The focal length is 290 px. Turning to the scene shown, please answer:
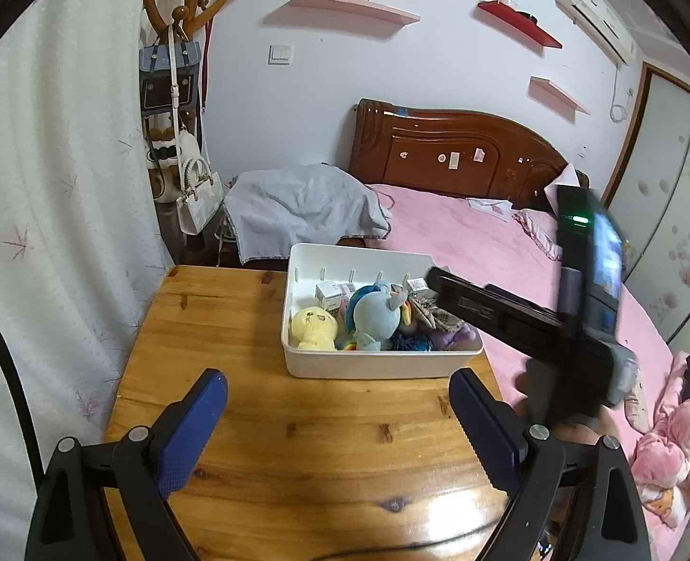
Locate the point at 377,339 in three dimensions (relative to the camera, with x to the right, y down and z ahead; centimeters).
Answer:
(4.9, 8.7, 42.9)

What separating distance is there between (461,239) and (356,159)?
555 mm

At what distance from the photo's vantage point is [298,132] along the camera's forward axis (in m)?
1.147

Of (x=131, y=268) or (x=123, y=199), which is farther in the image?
(x=131, y=268)

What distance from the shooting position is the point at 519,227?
133.4 centimetres

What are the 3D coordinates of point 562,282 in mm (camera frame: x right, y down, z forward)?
(115, 0, 123)

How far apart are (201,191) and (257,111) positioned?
48.3cm

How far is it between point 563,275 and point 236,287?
21.32 inches

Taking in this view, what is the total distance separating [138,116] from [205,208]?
0.395 meters

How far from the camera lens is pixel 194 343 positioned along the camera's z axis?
43.8cm

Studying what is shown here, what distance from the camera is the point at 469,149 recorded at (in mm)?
1228

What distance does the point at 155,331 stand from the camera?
43.7 centimetres

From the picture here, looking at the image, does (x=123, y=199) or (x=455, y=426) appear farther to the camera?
(x=123, y=199)

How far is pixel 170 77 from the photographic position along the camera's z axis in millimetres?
539

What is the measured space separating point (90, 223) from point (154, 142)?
487 mm

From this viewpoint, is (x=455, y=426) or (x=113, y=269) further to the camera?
(x=113, y=269)

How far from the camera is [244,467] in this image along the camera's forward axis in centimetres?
31.1

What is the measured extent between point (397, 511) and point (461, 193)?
4.664ft

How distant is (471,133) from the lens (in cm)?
117.9

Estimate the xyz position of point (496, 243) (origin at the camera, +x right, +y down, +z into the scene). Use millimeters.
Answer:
(651, -164, 1130)

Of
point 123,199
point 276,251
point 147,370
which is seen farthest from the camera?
point 276,251

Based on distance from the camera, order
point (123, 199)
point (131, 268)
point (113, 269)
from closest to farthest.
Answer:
point (113, 269) → point (123, 199) → point (131, 268)

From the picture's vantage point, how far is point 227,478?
11.54 inches
